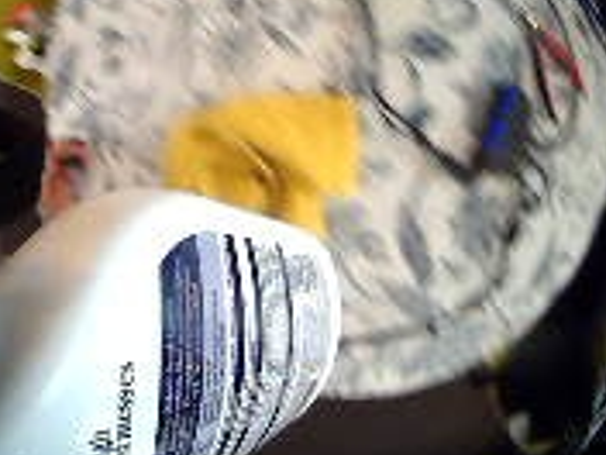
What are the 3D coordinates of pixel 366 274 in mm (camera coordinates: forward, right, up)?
(280, 66, -48)

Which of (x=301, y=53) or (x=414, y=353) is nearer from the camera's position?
(x=301, y=53)

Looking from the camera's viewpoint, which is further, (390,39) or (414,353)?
(414,353)

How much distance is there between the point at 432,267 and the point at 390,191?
0.095 meters

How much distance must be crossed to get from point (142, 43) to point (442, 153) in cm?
35.2

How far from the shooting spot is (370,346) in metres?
0.314

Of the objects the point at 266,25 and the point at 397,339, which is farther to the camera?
the point at 397,339

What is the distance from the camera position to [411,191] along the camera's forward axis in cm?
25.1

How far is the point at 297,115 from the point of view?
22.4 centimetres

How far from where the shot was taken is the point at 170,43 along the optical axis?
21.4 cm

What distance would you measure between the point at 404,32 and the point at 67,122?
445 mm

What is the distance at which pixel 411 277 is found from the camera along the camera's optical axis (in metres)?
0.280

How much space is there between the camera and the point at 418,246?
26.8 centimetres

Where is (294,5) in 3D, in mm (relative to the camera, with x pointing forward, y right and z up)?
(200, 7, 215)

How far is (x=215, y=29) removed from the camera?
0.209 m

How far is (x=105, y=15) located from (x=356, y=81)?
1.127ft

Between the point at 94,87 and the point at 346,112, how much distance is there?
0.318 metres

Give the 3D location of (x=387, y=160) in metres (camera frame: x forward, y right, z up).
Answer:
(0.244, 0.081, 0.058)

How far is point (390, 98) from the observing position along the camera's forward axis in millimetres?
227

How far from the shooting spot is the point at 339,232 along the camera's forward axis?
26.8cm

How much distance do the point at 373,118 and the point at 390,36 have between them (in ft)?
0.274
